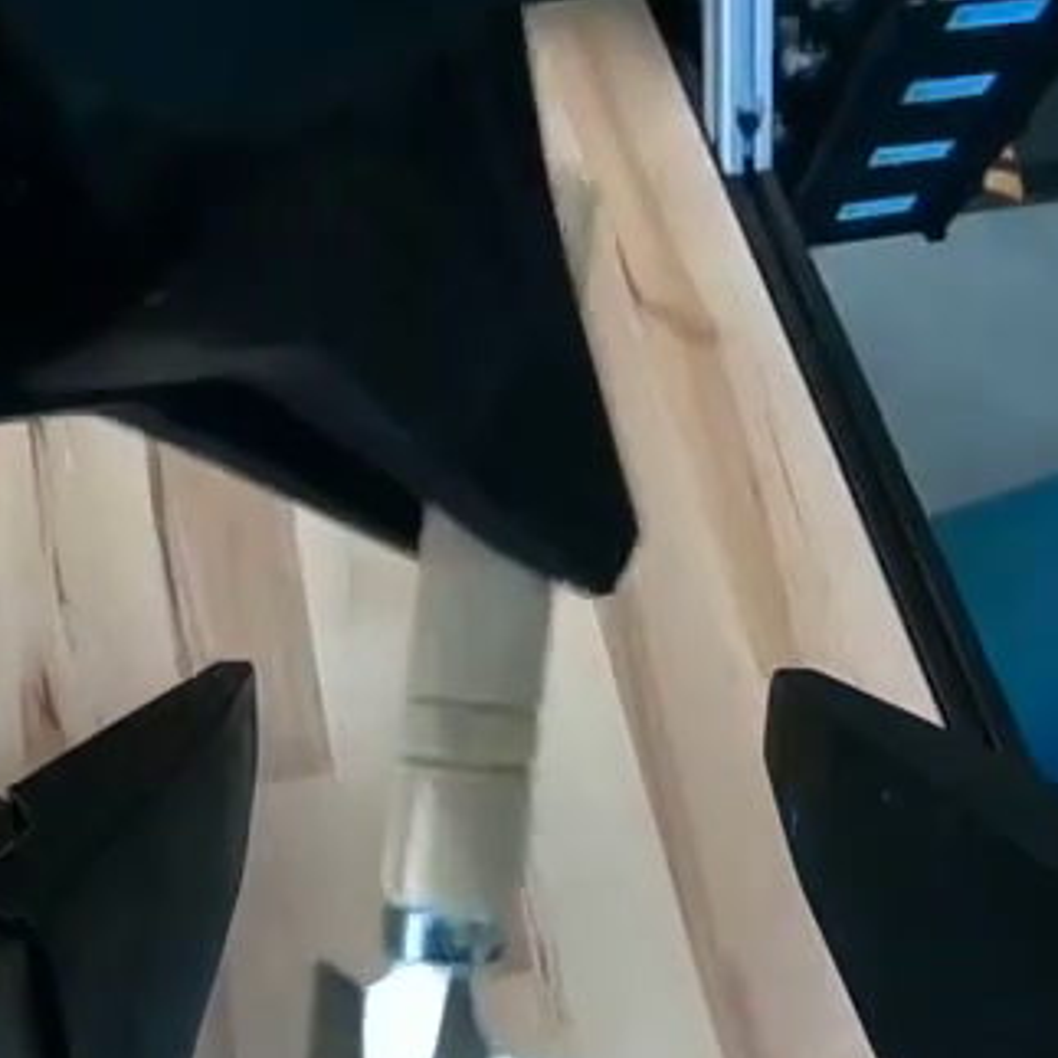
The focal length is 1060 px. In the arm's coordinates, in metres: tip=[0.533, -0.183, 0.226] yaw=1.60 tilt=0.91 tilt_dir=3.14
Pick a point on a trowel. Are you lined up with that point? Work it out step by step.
Trowel: pixel (456, 764)
Going straight down, the gripper lands at: (491, 790)
Error right in the picture ~ -0.004 m
Error up in the picture ~ 0.003 m
Picture right, in the arm's axes = (cos(yaw), sin(yaw)) = (cos(1.60), sin(1.60)) = (-0.029, 1.000)
Picture up, in the arm's axes = (-sin(yaw), cos(yaw)) = (-1.000, -0.029)
Move = error right * picture right + error up * picture up = -0.004 * (-0.029, 1.000) + 0.003 * (-1.000, -0.029) = (-0.003, -0.004) m
New position = tip + move = (0.533, -0.183) + (-0.003, -0.004) = (0.530, -0.187) m
Length of the move = sqrt((-0.003)**2 + (-0.004)**2) = 0.005 m
Lined up (within 0.02 m)? 0.005 < 0.02, so yes
